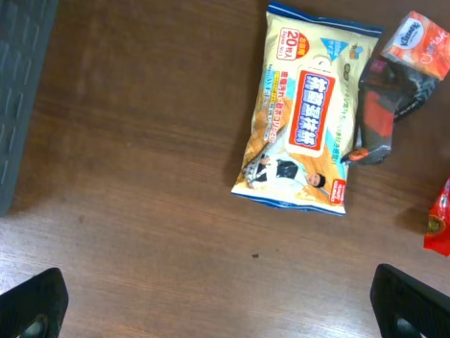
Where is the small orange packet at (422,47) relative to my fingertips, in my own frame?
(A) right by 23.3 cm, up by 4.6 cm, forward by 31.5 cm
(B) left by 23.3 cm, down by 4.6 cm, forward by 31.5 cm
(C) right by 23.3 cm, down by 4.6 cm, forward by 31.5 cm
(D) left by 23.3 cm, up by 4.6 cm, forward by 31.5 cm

A

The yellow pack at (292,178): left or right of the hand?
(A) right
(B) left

A

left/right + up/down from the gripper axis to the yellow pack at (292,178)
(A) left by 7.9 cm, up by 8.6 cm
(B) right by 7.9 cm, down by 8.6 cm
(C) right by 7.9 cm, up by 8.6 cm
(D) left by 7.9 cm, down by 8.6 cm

B

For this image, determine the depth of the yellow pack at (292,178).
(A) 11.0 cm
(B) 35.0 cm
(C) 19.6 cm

B

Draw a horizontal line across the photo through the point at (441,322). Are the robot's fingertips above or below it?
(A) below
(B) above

B

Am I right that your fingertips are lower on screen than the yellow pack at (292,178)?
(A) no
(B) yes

B

